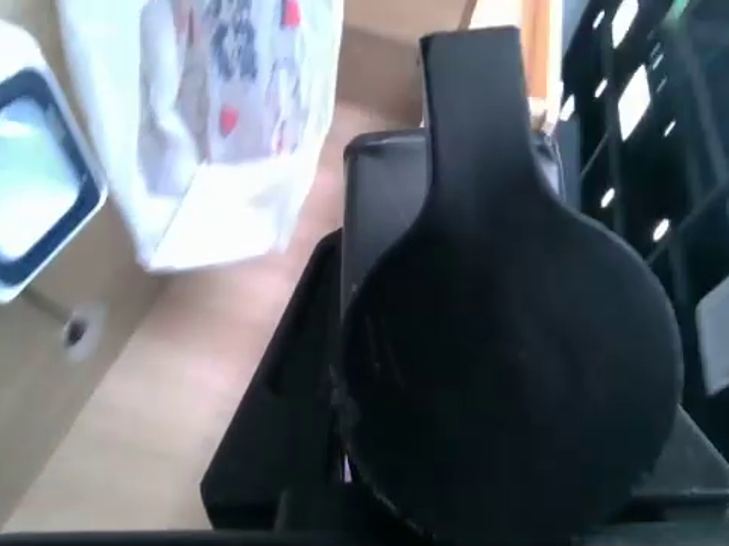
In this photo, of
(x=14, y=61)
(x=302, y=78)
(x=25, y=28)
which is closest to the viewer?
(x=14, y=61)

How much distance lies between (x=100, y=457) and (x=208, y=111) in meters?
0.35

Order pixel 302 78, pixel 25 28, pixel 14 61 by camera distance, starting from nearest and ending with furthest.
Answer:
pixel 14 61 < pixel 25 28 < pixel 302 78

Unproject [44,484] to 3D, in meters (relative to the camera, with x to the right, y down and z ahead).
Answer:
(-0.292, 0.194, 0.461)

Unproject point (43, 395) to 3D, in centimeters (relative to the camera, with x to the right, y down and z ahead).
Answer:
(-28.8, 11.0, 45.3)

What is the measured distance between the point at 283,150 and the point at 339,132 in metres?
0.37

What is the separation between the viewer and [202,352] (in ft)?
1.85

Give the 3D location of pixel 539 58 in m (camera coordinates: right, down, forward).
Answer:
(0.240, -0.294, 0.664)

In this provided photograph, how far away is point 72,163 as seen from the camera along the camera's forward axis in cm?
29.3

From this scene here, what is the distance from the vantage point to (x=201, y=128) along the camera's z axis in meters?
0.50

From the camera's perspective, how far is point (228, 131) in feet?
1.63

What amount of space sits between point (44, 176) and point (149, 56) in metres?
0.19

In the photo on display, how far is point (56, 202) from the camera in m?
0.29

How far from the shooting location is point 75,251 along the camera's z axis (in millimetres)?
428

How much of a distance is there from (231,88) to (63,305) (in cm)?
25.5

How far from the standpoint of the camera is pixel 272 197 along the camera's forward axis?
1.591 feet

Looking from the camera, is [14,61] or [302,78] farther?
[302,78]

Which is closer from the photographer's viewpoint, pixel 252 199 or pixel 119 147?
pixel 119 147

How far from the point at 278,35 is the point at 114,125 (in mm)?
196

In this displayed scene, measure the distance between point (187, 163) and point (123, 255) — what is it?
113 mm

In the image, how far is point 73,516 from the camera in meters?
0.45

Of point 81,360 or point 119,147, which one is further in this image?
point 81,360

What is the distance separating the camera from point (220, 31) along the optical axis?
0.48 meters
